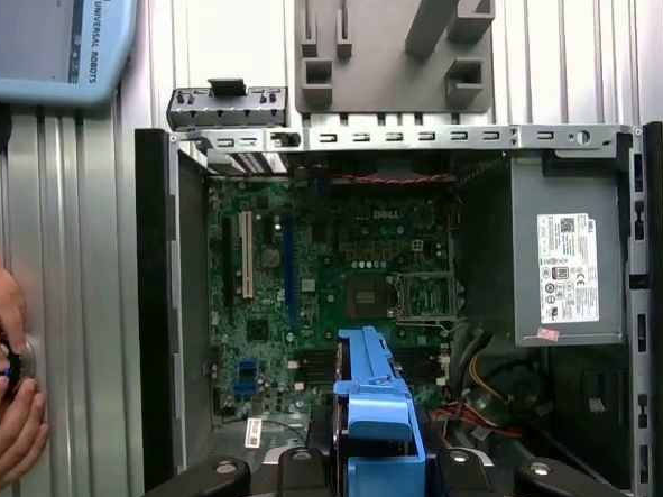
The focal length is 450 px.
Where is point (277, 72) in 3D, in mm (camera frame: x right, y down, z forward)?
(-56, -185, 470)

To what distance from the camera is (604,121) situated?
46.9 centimetres

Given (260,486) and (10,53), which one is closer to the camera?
(260,486)

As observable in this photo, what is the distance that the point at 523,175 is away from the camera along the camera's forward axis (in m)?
0.311

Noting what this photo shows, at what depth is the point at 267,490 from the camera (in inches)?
4.02

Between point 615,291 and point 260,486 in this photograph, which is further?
point 615,291

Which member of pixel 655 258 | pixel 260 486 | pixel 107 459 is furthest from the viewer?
pixel 107 459

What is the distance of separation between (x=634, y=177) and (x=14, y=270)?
571 millimetres

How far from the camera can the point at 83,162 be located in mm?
468

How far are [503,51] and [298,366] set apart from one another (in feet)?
1.298

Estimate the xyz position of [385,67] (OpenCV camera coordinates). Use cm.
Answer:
(5.7, -18.9, 46.4)

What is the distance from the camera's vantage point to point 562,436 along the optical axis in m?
0.427

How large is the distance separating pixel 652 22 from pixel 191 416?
61.5 cm

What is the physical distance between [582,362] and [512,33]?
0.347m

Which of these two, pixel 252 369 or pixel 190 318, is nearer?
pixel 190 318

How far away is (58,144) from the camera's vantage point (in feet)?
1.535

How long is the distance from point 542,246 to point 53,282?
469 millimetres

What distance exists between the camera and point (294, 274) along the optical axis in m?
0.449

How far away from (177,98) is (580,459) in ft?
1.439

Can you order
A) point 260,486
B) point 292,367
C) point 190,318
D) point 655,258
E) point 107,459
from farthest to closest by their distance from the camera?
point 107,459
point 292,367
point 190,318
point 655,258
point 260,486

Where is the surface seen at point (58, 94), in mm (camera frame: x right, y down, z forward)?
(-265, -150, 436)

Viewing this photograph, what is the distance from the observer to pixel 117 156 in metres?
0.467

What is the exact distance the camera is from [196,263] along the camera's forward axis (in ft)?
1.317
